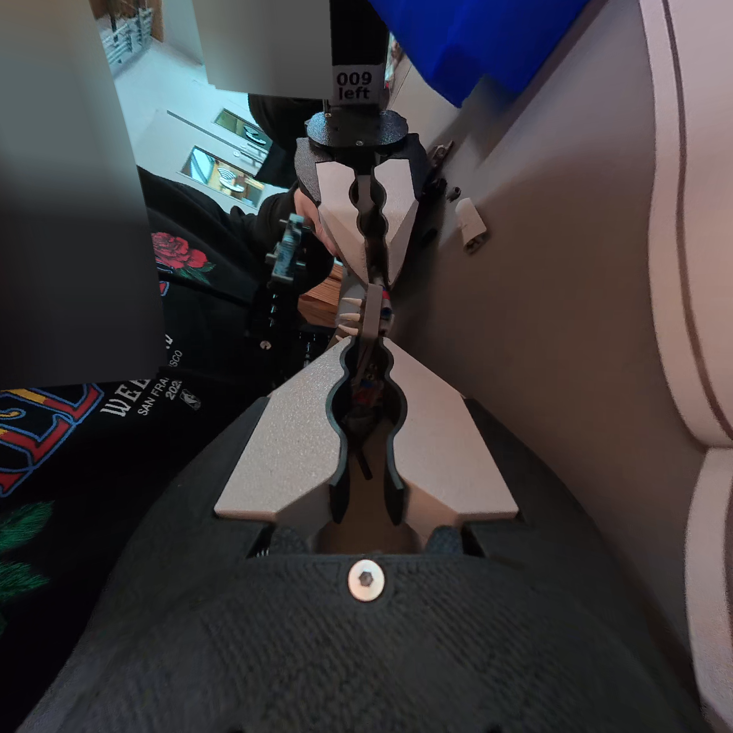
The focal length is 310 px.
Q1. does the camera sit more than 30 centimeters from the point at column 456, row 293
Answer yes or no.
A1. No

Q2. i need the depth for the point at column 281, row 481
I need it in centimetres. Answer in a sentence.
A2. The range from the camera to the point at column 281, row 481 is 6.9 centimeters.

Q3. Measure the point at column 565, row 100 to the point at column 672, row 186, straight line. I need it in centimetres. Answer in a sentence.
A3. The direct distance between the point at column 565, row 100 and the point at column 672, row 186 works out to 9.6 centimeters.

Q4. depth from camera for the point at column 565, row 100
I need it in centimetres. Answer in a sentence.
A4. The point at column 565, row 100 sits 13.8 centimeters from the camera.

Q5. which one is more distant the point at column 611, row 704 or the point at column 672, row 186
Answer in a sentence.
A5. Between the point at column 611, row 704 and the point at column 672, row 186, the greater distance from the camera belongs to the point at column 672, row 186.

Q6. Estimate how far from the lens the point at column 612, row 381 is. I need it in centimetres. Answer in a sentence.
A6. From where the picture was taken, the point at column 612, row 381 is about 8.8 centimeters away.

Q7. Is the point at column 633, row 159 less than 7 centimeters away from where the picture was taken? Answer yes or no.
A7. No

